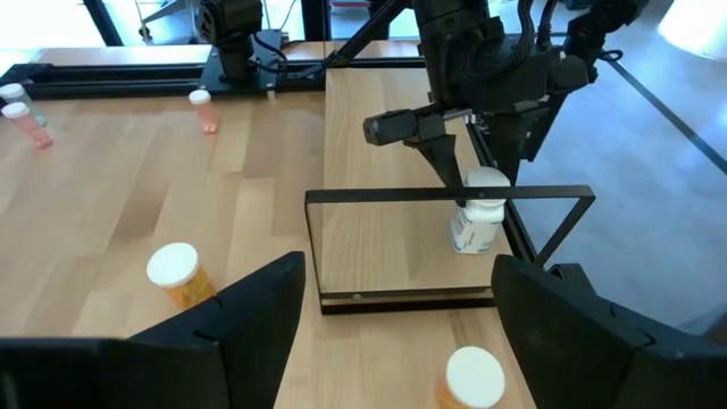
Which way should the white bottle at (475, 222) be pushed to move it toward the middle of the photo, right or left? left
If the image were flipped top to bottom before planning, on which side, right or left, would the white bottle at (475, 222) appear? right
